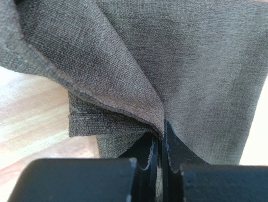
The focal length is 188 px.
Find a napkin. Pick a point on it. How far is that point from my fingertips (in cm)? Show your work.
Where the fingertips would meet: pixel (160, 125), depth: about 14.9 cm
Napkin: pixel (199, 60), depth: about 15.2 cm
Forward = object depth - fingertip depth = 15.2 - 14.9 = 0.3 cm
Right of the fingertips: about 3.2 cm
Down from the fingertips: about -5.2 cm
Total distance = sqrt(forward^2 + right^2 + down^2) = sqrt(0.3^2 + 3.2^2 + (-5.2)^2) = 6.1 cm
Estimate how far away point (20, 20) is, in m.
0.090
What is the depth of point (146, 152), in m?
0.083
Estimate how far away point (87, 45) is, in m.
0.105
